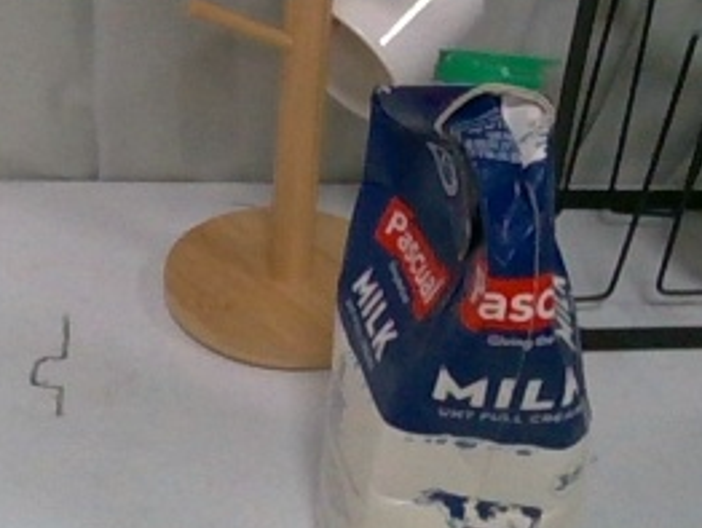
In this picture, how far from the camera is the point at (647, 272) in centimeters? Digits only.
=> 59.8
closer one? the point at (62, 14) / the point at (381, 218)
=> point at (381, 218)
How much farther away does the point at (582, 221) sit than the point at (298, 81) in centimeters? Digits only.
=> 17.1
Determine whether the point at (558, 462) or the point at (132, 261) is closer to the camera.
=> point at (558, 462)
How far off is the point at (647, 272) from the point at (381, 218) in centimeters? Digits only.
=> 29.9
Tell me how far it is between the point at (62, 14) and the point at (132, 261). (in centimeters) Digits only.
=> 13.5
